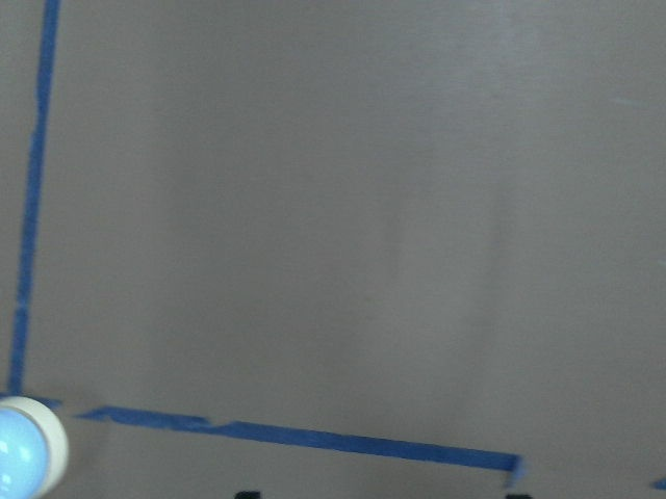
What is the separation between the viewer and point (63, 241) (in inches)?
12.23

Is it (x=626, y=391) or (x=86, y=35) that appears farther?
(x=86, y=35)

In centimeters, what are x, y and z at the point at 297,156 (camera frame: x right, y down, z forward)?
(-2.3, -5.8, 30.2)

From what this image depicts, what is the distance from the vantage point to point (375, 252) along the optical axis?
0.298 m

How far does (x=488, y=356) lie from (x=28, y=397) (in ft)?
0.965

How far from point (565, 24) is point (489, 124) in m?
0.076

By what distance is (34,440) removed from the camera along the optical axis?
0.290 metres

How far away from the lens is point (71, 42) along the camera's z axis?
1.026ft

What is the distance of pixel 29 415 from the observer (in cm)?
29.7

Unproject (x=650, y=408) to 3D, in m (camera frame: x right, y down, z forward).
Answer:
(0.189, 0.096, 0.286)

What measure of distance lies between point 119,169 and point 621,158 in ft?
1.024

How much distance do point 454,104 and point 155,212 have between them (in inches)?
7.85

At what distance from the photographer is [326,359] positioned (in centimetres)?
29.9

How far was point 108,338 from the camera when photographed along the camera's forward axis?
30.8 cm

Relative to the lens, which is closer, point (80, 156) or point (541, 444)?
point (541, 444)

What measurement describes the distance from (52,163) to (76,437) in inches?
6.98

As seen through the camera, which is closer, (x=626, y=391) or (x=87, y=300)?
(x=626, y=391)

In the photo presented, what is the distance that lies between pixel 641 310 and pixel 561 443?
0.306ft

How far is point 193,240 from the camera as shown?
0.305 metres

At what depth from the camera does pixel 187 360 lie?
30.4 centimetres

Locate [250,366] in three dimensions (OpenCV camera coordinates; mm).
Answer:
(-53, 74, 302)
